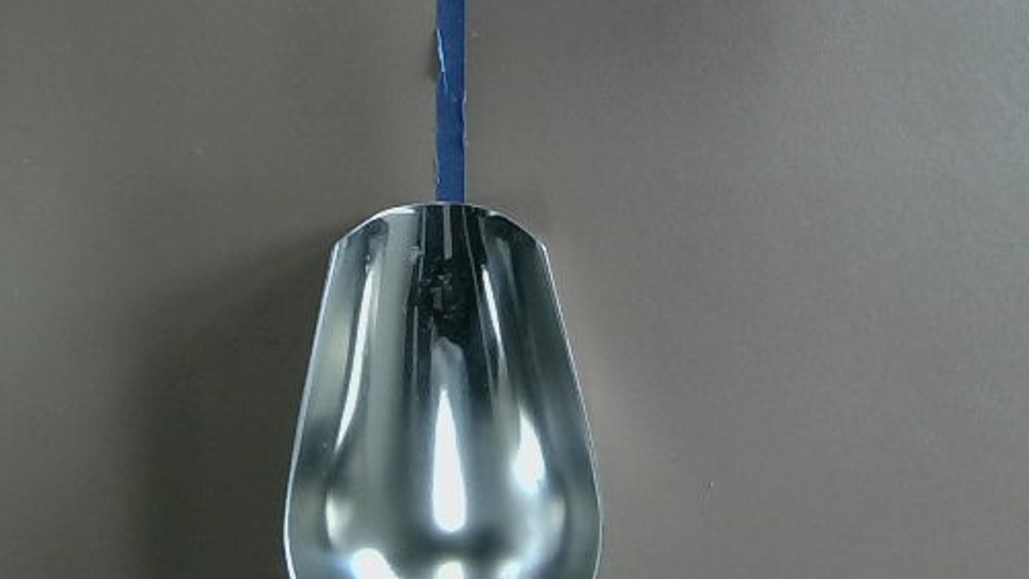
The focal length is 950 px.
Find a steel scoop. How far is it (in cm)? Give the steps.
Position in the image: (442, 508)
Edge pixels: (298, 425), (586, 425)
Span in pixels = 586 - 298 = 288 px
True span ~ 9.1 cm
Depth = focal length * true span / span in pixels = 950 * 9.1 / 288 = 30.0 cm
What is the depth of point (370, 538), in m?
0.298
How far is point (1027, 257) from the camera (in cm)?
31.7
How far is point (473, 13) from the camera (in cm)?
32.9
